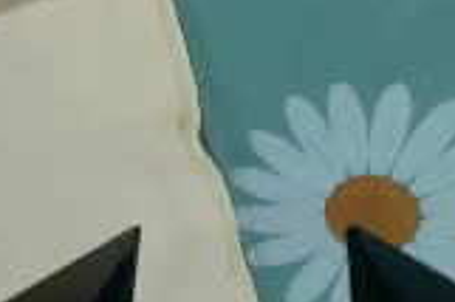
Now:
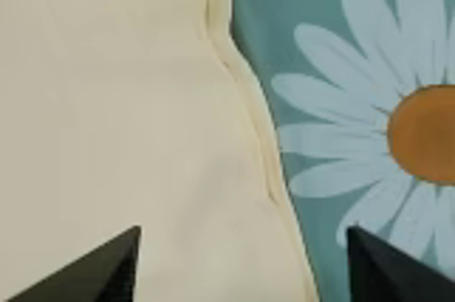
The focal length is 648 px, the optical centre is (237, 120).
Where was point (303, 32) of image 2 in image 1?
[256, 136]
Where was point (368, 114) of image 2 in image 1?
[309, 199]
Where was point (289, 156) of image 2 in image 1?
[246, 232]
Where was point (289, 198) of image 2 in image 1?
[246, 267]
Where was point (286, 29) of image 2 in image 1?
[243, 135]
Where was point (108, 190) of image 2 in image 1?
hidden
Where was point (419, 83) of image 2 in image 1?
[348, 174]
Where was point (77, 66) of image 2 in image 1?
[65, 161]
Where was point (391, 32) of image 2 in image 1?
[325, 136]
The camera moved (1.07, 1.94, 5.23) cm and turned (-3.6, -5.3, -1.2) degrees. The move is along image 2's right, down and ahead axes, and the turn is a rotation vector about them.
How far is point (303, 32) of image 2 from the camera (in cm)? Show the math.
Same point in image 1: (256, 136)
Lens distortion: small
With the camera's turn undone = (256, 136) rotated by (3.6, 5.3, 1.2) degrees = (316, 96)
Shift in y = 96 - 32 = 64 px
Pixels from centre = 96 - 120 = -24 px
Depth = (focal length × move down - pixels from centre × move ahead) / shift = (648 × 1.94 - (-24) × 5.23) / 64 = (1257.12 - (-125.52)) / 64 = 1382.64 / 64 = 21.6 cm
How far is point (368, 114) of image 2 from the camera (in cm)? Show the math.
Same point in image 1: (309, 199)
Lens distortion: small
With the camera's turn undone = (309, 199) rotated by (3.6, 5.3, 1.2) degrees = (369, 161)
Shift in y = 161 - 114 = 47 px
Pixels from centre = 161 - 120 = 41 px
Depth = (focal length × move down - pixels from centre × move ahead) / shift = (648 × 1.94 - 41 × 5.23) / 47 = (1257.12 - 214.43) / 47 = 1042.69 / 47 = 22.2 cm
